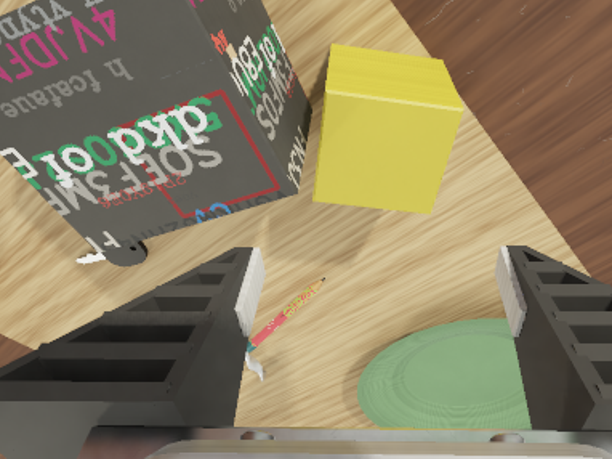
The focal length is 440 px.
How far forward is the key located at (119, 255), measured from the fingertips along where the gripper points in cm?
Answer:
11.3 centimetres
Compute the distance along the gripper's forward axis from the finger tips to the point at (245, 158). I need it in cm.
Answer:
5.1 centimetres
Could you estimate how far the plate located at (447, 379) is from the camera in cm?
Answer:
35.8 centimetres
What's the range from the camera to the cube located at (385, 130) in cm?
Answer:
16.9 centimetres
Compared with the jaws, is the box located at (136, 93) on the left or the right?
Answer:
left
How far are the fingers' ends from the point at (470, 64) in cm?
Answer:
13.4 centimetres
